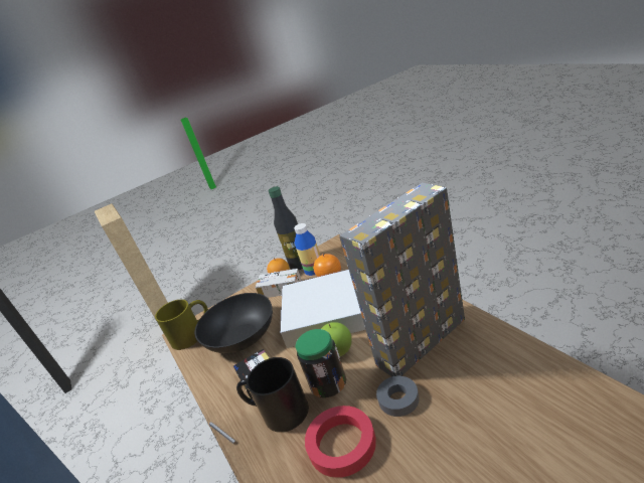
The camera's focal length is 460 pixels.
the bottle near 285,227 camera depth (millimetres):
1169
point 153,336 observed depth (millimetres):
2538
measured depth of the box near 276,282 (millimetres):
1138
farther target (the mug near 180,325, point 349,258):
mug near 180,325
point 225,351 camera range (millimetres):
966
closest between point 393,307 and point 294,333:
point 393,307
Euclidean distance the box near 276,282 to the mug near 180,325 (millimetres):
247
point 284,326 observed depth (millimetres):
969
